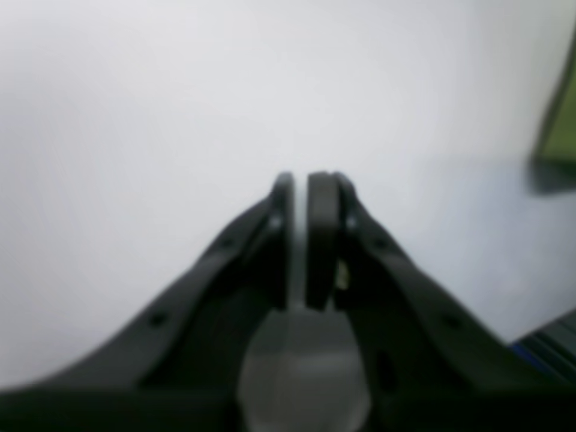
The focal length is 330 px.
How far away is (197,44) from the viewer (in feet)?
0.32

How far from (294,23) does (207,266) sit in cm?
7.8

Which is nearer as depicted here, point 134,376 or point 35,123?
point 134,376

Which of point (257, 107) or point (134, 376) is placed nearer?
point (134, 376)

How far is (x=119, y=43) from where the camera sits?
0.09m

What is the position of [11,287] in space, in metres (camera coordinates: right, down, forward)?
(-0.093, 0.024, 0.114)

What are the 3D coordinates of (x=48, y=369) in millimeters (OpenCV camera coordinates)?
(-92, 59, 129)

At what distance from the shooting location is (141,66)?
0.10m

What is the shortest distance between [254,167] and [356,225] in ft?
0.14

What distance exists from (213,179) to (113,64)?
4.3 centimetres

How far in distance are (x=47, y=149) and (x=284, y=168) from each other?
7.2 cm

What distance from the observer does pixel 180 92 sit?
10.1cm

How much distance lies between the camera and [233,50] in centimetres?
10.0

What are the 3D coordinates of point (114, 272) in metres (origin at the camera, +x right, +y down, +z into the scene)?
(-0.061, 0.020, 0.119)

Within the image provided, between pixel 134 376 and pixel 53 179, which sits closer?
pixel 134 376

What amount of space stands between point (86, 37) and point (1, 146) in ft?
0.13

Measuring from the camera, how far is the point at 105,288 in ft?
0.39

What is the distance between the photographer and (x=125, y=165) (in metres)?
0.11

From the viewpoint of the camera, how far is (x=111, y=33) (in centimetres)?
9.2

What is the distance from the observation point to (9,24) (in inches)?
3.47
